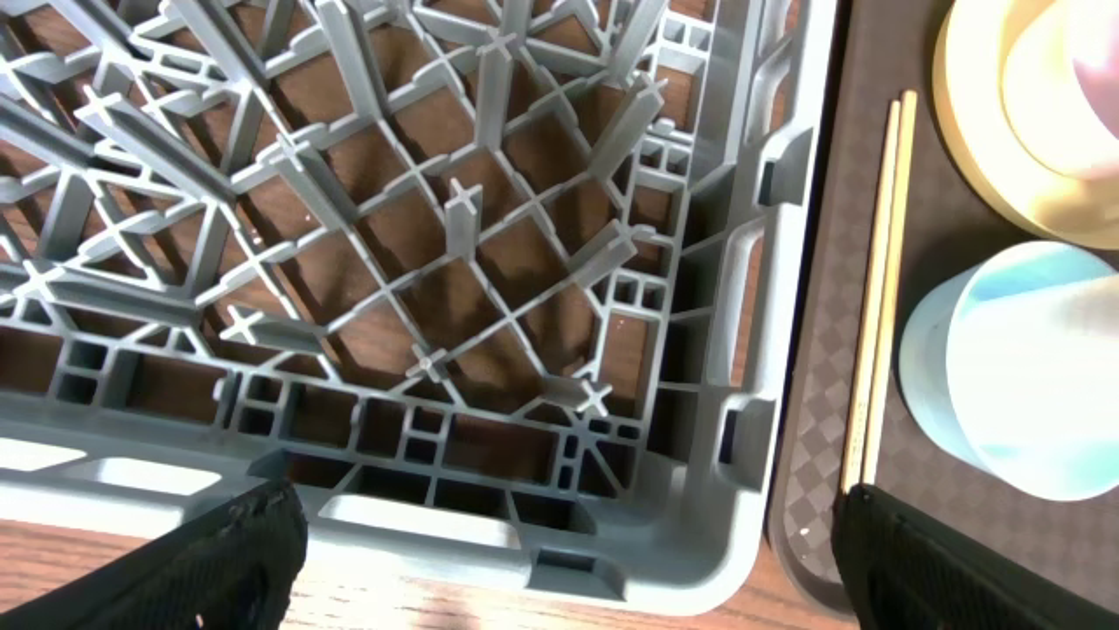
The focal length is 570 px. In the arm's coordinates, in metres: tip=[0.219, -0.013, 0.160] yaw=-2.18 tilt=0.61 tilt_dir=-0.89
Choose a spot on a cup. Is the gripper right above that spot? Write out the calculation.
Cup: pixel (1007, 357)
Going straight down, the gripper lands at: (491, 435)
Offset right in the picture ≈ 0.213 m
Offset up in the picture ≈ 0.037 m
Picture right, in the arm's axes = (cos(yaw), sin(yaw)) = (cos(-2.18), sin(-2.18)) = (-0.572, -0.820)
Picture up, in the arm's axes = (-sin(yaw), cos(yaw)) = (0.820, -0.572)
Move = offset right * picture right + offset up * picture up = 0.213 * (-0.572, -0.820) + 0.037 * (0.820, -0.572) = (-0.091, -0.196) m
Target = tip + move = (0.219, -0.013) + (-0.091, -0.196) = (0.128, -0.209) m
Length of the move = sqrt((-0.091)^2 + (-0.196)^2) = 0.216 m
Lined up (within 0.02 m)? 0.216 >= 0.02, so no
